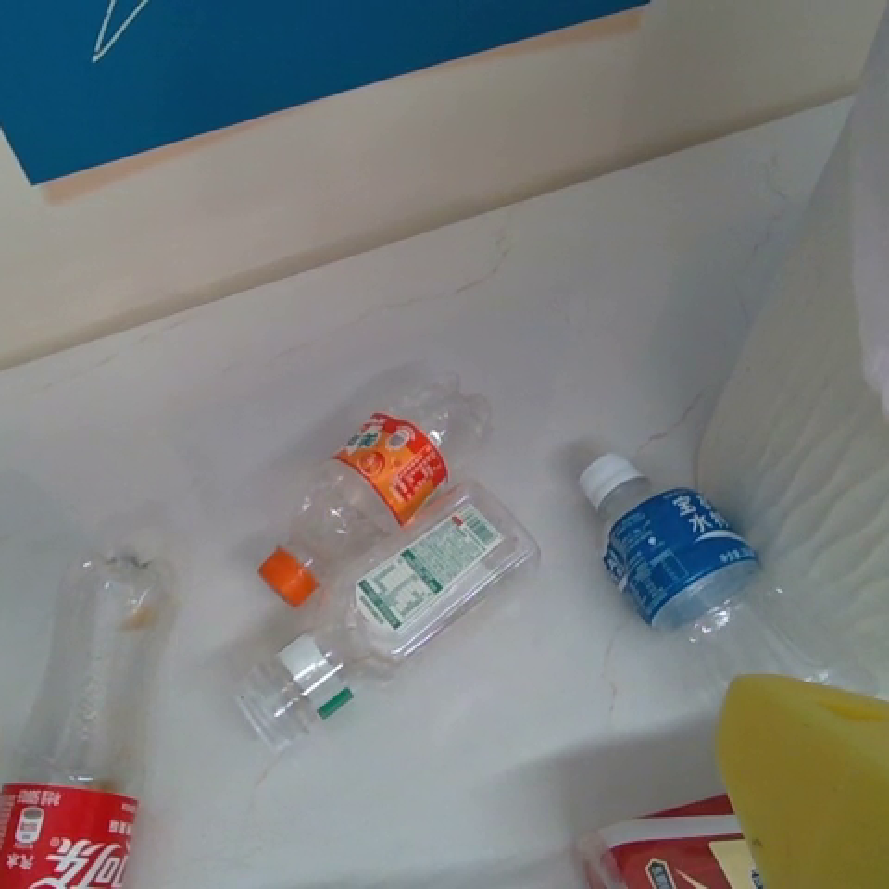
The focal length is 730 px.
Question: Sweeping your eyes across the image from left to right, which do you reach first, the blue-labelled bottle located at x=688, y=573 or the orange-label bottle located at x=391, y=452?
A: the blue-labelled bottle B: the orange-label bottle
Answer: B

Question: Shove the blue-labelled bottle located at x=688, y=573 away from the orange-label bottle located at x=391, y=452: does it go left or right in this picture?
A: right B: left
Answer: A

